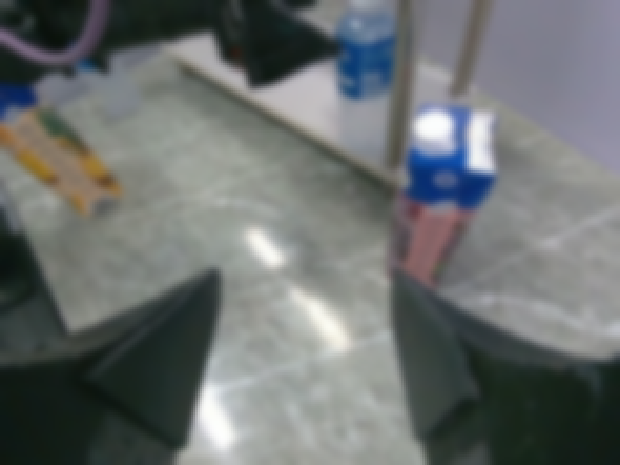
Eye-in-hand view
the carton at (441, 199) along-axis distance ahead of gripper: 14 cm.
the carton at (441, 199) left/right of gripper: Right.
